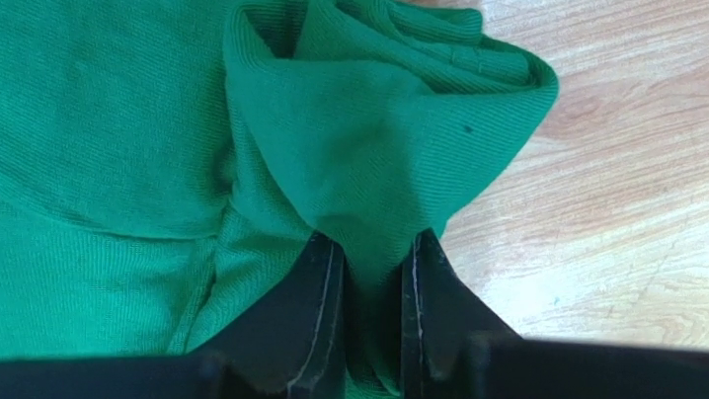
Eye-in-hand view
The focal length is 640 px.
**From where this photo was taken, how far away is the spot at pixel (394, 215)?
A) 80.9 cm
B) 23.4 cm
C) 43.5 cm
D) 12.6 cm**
D) 12.6 cm

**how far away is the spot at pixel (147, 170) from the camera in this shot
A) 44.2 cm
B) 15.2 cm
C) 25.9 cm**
B) 15.2 cm

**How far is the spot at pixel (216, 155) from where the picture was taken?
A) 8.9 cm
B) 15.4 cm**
B) 15.4 cm

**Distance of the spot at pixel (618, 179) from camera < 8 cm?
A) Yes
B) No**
B) No

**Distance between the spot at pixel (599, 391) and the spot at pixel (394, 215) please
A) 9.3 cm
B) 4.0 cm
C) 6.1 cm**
A) 9.3 cm

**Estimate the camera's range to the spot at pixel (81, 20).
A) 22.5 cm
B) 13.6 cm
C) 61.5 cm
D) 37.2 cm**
B) 13.6 cm

